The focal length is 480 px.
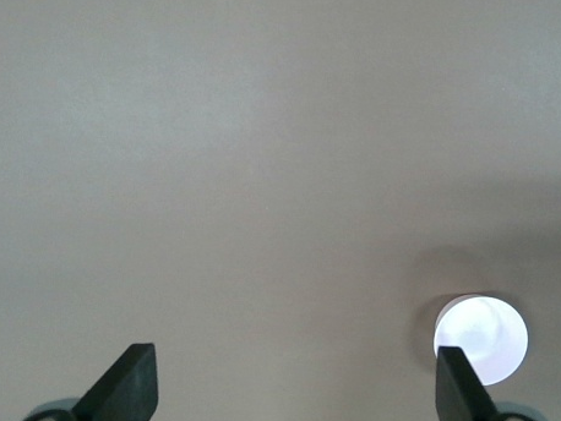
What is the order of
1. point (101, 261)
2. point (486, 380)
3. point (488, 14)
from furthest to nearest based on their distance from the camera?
1. point (101, 261)
2. point (486, 380)
3. point (488, 14)

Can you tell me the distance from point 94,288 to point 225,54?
1.175 feet

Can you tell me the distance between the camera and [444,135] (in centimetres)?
58.8

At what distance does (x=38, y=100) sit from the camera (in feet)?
2.094

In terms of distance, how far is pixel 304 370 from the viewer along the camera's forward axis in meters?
0.655

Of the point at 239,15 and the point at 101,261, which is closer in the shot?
the point at 239,15

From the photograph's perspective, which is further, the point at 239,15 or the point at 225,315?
the point at 225,315

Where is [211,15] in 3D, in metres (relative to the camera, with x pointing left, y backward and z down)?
(0.086, -0.598, -0.246)

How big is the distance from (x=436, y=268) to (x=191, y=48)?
42.6cm

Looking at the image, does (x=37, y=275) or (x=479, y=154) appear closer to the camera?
(x=479, y=154)

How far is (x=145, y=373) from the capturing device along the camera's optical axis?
15.1cm

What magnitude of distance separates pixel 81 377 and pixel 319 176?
0.432 m

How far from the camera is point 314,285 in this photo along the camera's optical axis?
63.6 cm

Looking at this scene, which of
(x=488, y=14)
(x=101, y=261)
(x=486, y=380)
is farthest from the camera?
(x=101, y=261)

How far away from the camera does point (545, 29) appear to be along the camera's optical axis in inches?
21.83

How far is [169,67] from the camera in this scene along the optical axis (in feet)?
2.012

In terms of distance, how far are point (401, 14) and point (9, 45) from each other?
500mm

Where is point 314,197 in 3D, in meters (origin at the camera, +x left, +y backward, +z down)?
(-0.045, -0.618, -0.017)

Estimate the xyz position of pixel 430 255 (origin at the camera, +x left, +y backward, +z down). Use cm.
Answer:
(-19.8, -61.3, 5.9)

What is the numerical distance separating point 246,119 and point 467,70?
0.940ft

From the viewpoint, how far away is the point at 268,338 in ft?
2.143

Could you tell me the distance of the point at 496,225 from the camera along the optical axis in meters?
0.597

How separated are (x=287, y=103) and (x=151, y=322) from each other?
1.140 ft
